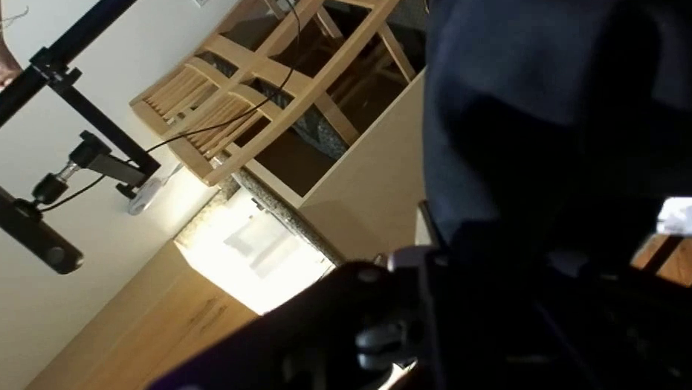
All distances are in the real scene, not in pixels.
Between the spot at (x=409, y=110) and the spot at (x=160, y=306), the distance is 1.6 meters.
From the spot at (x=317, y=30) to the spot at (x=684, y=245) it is 1.7 meters.
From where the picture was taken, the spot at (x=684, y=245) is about 2.0 meters away.
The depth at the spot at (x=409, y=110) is 1.9 meters.
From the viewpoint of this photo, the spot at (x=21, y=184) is 2.4 meters away.
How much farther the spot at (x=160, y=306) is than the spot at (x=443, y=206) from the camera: 2.6 meters.
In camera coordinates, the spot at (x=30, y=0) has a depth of 2.1 meters.
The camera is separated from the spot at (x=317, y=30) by 2.3 meters.
